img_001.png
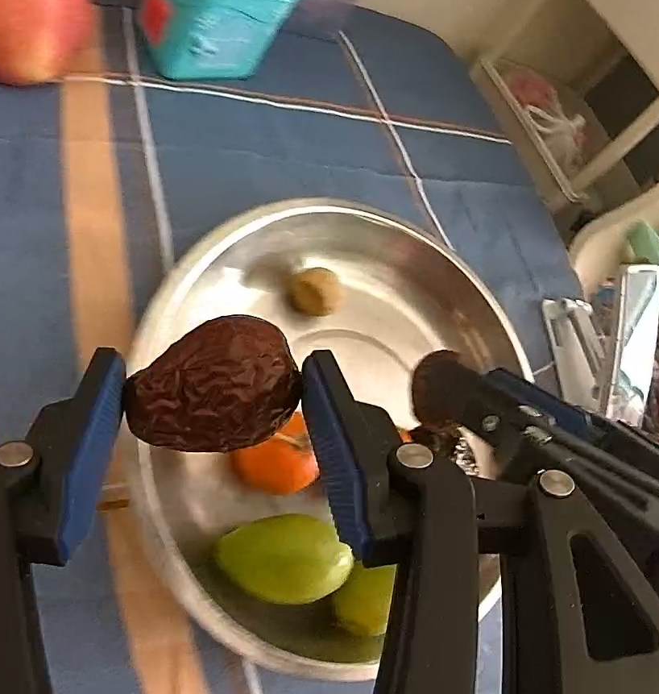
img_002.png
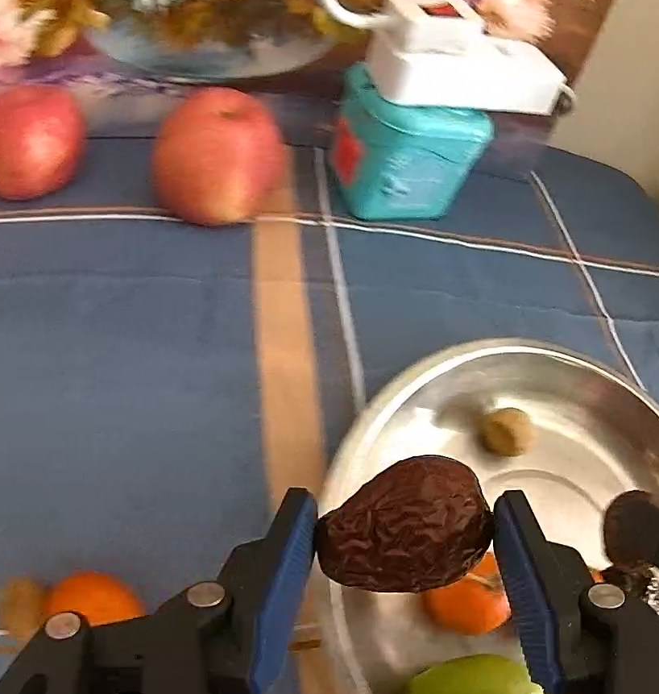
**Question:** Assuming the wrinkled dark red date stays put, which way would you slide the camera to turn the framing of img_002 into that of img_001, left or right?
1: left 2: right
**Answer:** 2: right

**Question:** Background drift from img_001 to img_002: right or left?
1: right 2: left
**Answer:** 1: right

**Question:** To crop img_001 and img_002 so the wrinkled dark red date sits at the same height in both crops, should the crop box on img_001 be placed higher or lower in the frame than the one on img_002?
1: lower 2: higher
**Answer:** 2: higher

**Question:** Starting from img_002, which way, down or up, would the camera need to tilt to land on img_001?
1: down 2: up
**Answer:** 1: down

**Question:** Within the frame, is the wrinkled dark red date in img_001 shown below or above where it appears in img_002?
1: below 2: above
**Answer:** 2: above

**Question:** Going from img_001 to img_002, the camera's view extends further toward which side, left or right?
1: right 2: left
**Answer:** 2: left

